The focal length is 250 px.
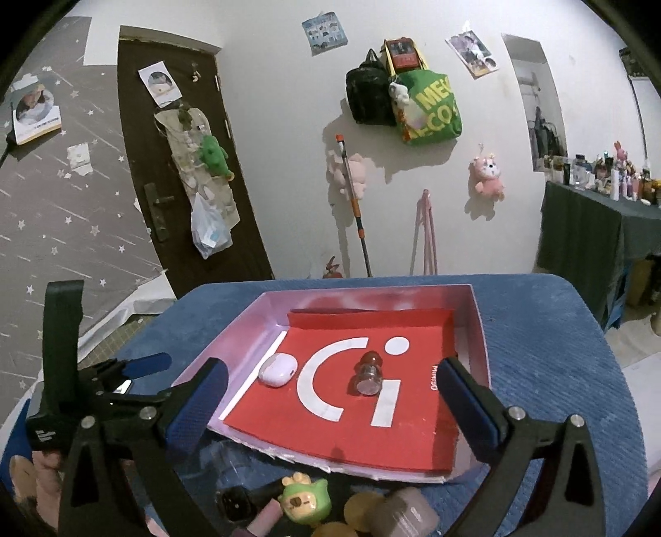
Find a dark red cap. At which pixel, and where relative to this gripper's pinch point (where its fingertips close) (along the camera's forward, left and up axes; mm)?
(372, 359), offset (153, -46, -47)

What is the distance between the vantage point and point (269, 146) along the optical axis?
1319 mm

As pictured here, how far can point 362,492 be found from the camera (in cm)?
16.5

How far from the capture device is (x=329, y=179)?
1.356 metres

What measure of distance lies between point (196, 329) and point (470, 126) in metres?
1.476

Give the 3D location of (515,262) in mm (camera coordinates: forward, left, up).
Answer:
(1274, -1152, 155)

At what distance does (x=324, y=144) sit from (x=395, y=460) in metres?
1.430

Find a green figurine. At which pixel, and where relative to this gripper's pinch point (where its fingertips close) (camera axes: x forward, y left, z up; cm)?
(306, 500), offset (1.5, 2.0, -12.9)

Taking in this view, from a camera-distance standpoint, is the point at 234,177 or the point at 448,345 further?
the point at 234,177

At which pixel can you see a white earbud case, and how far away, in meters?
(277, 371), 0.305 meters

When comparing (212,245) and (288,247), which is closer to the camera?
(212,245)

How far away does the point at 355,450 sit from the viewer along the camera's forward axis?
0.206m

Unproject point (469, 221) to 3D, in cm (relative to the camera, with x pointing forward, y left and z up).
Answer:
(125.6, -78.4, 37.4)

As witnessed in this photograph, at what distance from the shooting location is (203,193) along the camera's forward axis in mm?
1082

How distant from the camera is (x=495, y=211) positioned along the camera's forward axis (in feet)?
3.866

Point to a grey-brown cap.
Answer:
[406, 514]

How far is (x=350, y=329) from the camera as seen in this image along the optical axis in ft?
1.233

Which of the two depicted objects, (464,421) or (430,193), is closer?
(464,421)

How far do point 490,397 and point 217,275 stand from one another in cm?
131.6

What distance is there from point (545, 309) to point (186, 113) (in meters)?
1.531

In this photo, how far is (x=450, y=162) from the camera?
3.701 feet
